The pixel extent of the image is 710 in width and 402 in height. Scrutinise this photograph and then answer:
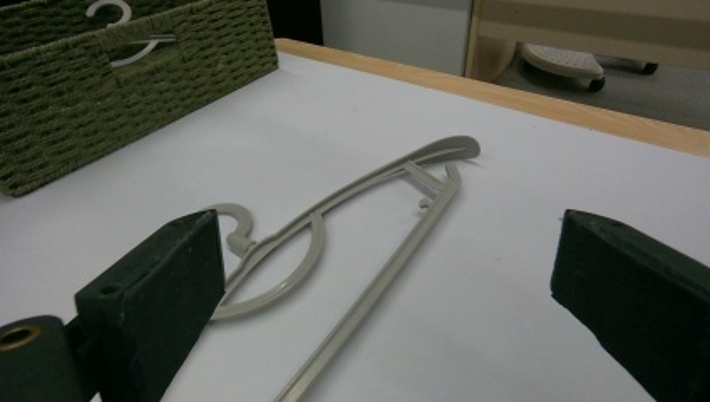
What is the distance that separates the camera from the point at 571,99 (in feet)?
5.167

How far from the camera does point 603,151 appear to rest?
0.357 metres

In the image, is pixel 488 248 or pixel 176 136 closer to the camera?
pixel 488 248

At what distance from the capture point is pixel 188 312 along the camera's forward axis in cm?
7.6

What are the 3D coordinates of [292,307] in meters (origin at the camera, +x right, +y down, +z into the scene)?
(-0.043, 0.073, 0.254)

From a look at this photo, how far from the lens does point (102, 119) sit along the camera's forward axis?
399mm

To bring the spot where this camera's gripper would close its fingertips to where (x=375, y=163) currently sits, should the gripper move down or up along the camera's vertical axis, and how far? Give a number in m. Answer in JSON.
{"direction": "up", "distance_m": 0.048}

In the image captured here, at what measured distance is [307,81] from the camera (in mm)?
527

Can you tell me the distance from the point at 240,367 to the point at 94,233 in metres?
0.204

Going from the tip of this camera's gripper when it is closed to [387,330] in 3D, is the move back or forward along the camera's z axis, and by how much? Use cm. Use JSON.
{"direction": "forward", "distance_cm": 12.4}

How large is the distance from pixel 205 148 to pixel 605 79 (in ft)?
6.048

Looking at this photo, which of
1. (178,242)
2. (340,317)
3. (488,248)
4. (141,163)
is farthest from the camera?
(141,163)

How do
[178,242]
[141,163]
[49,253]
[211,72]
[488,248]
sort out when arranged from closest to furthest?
[178,242]
[488,248]
[49,253]
[141,163]
[211,72]

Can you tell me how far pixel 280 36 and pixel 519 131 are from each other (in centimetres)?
139.6

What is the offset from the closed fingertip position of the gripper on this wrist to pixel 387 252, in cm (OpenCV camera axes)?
(1.8, 3.1, 17.2)

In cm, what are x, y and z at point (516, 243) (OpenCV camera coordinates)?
(12.7, 3.2, 28.1)

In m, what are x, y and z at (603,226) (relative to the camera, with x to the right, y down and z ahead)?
(0.057, 0.006, 0.082)

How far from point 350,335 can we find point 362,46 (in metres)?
1.637

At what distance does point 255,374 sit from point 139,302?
0.183 meters

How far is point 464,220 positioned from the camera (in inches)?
11.94

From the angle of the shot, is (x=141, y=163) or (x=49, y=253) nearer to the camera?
(x=49, y=253)

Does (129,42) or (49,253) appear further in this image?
(129,42)

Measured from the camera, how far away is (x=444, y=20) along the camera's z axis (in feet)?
4.641

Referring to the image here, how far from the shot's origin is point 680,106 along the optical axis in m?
1.475

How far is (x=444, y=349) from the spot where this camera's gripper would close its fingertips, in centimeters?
14.7

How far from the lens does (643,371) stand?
72 millimetres

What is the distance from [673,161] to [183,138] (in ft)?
1.690
